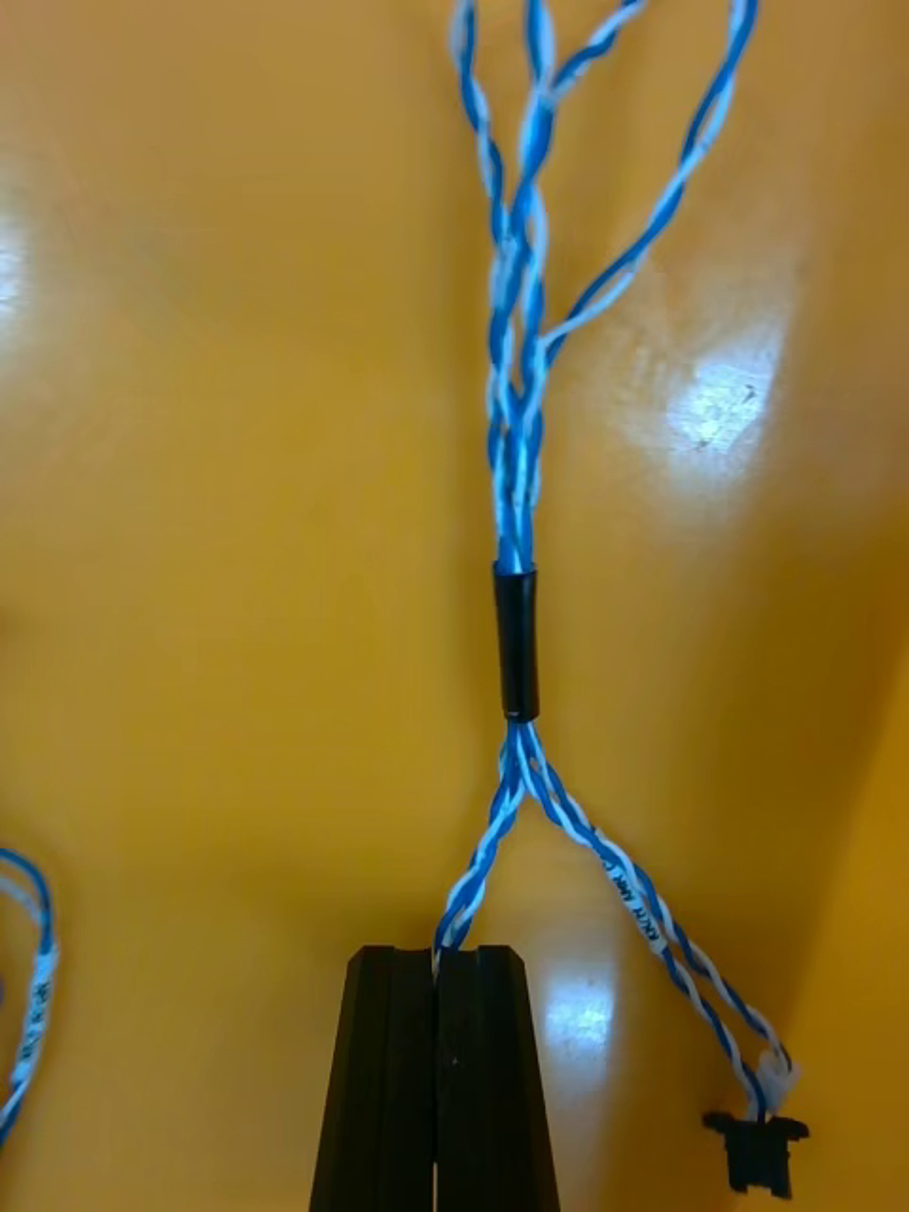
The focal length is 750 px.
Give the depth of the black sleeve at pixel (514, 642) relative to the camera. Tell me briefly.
From the viewpoint of this photo, the black sleeve at pixel (514, 642) is 97 millimeters away.

